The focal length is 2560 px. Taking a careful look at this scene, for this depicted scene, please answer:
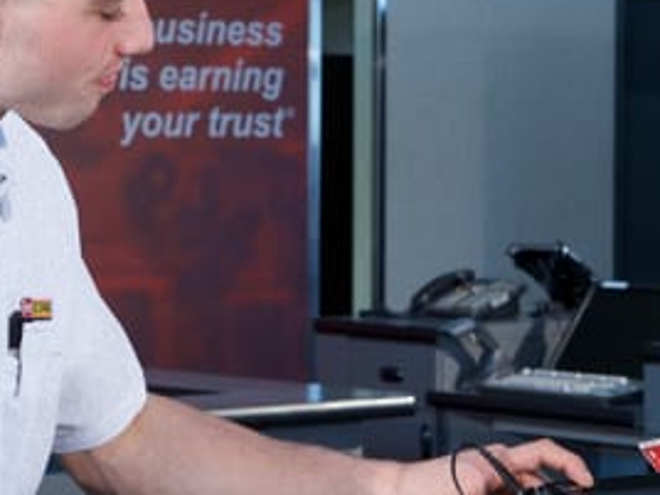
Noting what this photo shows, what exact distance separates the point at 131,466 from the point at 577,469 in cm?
39

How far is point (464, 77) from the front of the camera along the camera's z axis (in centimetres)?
1032

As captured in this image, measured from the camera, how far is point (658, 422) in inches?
218

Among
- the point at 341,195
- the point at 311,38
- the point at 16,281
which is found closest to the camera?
the point at 16,281

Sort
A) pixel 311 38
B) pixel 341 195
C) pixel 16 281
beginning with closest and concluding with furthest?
pixel 16 281 < pixel 311 38 < pixel 341 195

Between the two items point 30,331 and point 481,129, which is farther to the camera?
point 481,129

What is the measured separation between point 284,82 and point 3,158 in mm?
5372

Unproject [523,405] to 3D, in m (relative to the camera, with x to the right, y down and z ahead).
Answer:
(0.46, 0.37, 6.08)

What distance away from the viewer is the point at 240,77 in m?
7.25

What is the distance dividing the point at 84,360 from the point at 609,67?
347 inches

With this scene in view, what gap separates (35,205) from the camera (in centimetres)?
203

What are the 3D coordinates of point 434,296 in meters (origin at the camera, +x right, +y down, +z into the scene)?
(0.28, 0.13, 6.88)

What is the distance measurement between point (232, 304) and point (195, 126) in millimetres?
514

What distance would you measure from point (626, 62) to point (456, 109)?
38.2 inches

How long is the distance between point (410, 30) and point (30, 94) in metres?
8.35

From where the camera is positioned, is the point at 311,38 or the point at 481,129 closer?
the point at 311,38

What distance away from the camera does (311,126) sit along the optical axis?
744 centimetres

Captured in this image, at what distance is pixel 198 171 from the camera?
718 cm

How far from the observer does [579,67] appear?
35.2ft

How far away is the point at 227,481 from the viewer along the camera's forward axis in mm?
2236

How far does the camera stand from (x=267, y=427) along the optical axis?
4478mm

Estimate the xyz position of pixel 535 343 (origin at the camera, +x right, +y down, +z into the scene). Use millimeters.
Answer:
(537, 251, 6682)

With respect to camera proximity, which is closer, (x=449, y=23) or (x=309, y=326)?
(x=309, y=326)
